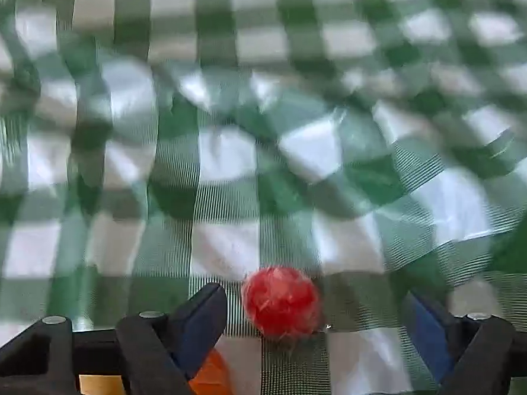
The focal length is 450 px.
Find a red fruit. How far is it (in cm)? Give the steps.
Position in the image: (280, 299)
Edge pixels: (243, 304), (320, 300)
Apparent size = √((320 − 243)² + (304 − 300)²) = 77 px
Real size ≈ 2.9 cm
Distance = focal length × real size ÷ apparent size = 450 × 2.9 ÷ 77 = 16.9 cm
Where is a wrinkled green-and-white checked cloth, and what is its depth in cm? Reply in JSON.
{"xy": [461, 48], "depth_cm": 28.2}
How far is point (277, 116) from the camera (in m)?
0.23
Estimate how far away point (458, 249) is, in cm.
16.6
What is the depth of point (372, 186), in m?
0.20
